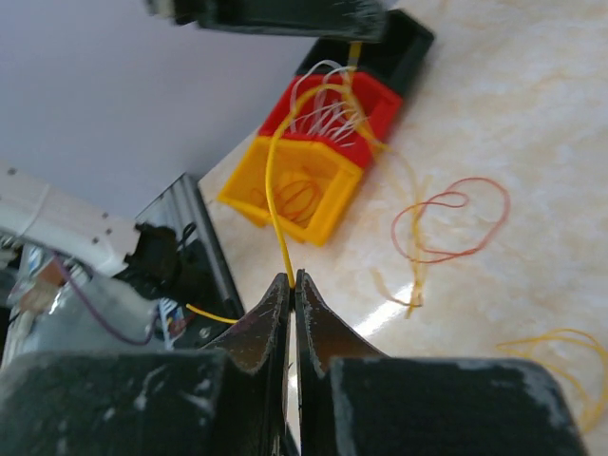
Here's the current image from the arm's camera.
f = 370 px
Taking depth into account, the red bin at pixel 332,119 and the black bin at pixel 399,47 are 153 millimetres apart.
Comparing pixel 470,50 with pixel 377,37, the nearer to the camera is pixel 377,37.
The distance between the lens and pixel 465,172 is 443 millimetres.
The range from the camera to the black bin at pixel 399,47 is 580 millimetres.
The image puts the red bin at pixel 332,119 at a depth of 585 millimetres.
Comparing pixel 183,60 and pixel 513,339, the more distant object is pixel 183,60.
Along the camera's viewing axis, pixel 339,339 is 83 millimetres out.
The camera is separated from pixel 551,327 by 324 millimetres.
